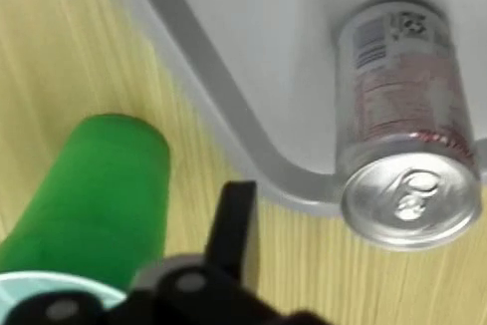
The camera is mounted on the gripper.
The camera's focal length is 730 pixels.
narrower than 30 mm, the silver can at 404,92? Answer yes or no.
No

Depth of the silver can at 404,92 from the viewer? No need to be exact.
Around 28 cm.

